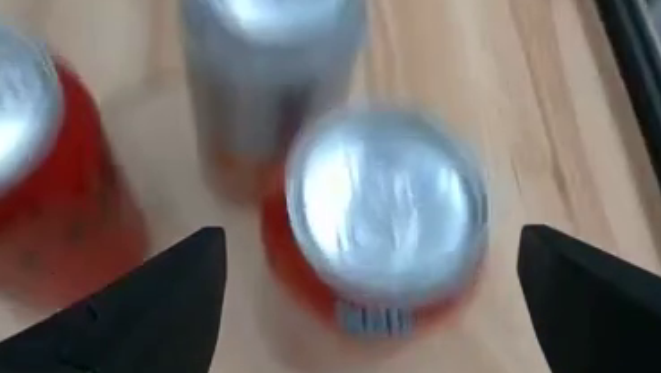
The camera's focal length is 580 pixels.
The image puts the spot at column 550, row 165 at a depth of 34.5 cm.
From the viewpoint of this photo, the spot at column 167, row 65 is 34.9 cm away.
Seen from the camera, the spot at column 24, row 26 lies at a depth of 34.9 cm.
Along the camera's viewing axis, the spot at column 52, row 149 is 14.6 cm out.
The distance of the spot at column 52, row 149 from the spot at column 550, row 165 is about 28.3 cm.
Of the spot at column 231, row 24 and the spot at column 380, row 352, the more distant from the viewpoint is the spot at column 380, row 352.
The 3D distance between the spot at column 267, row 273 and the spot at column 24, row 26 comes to 23.0 cm.
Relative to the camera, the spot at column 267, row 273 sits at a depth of 25.8 cm.
